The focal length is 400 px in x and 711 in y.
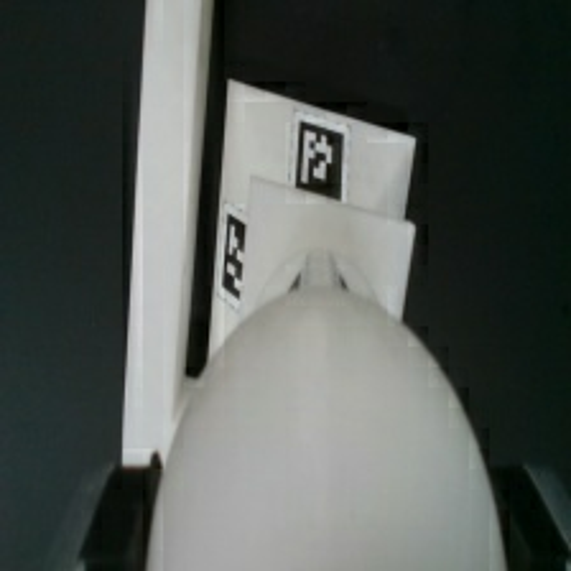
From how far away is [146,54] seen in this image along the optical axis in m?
0.157

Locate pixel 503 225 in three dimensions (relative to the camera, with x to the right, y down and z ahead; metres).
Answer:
(0.106, -0.015, 0.200)

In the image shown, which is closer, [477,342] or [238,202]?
[238,202]

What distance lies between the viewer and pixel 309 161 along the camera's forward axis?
0.579 ft

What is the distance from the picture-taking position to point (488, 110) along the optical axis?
0.192 meters

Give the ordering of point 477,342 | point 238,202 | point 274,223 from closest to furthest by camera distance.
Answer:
point 274,223 → point 238,202 → point 477,342

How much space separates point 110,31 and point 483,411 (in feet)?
0.695

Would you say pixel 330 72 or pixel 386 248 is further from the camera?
pixel 330 72

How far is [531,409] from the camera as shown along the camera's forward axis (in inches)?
8.49

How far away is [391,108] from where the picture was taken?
7.48 inches

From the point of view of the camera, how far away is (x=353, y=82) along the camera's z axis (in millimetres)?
188

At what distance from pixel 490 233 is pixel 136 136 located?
173 millimetres

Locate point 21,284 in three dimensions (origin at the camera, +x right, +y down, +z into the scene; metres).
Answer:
(-0.130, 0.001, 0.196)

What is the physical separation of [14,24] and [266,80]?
0.113 meters

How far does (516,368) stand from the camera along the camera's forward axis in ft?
0.695

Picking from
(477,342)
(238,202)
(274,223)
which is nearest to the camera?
(274,223)

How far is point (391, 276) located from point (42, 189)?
0.530ft

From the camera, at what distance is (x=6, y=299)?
0.645 feet

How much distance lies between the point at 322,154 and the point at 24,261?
14.5 cm

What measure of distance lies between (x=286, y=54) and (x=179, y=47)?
5.1 centimetres

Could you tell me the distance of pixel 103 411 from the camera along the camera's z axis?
20.7 cm

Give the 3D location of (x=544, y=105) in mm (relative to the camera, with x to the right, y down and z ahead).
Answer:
(121, -47, 192)

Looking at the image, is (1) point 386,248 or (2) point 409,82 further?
(2) point 409,82
